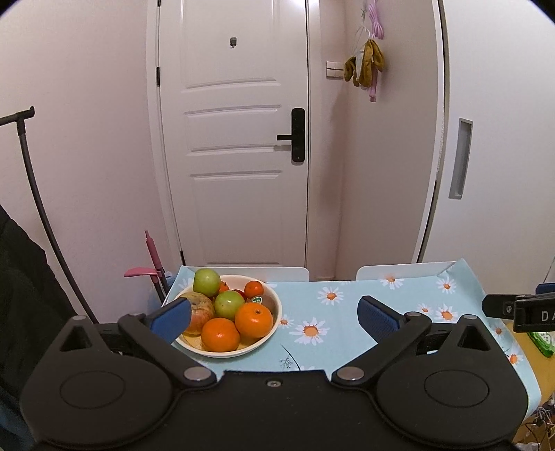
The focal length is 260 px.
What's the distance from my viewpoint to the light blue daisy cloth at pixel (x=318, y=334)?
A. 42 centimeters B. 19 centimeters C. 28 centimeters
A
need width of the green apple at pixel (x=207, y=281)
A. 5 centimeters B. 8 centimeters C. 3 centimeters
A
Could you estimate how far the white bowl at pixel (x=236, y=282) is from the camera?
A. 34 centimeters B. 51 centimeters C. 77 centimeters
B
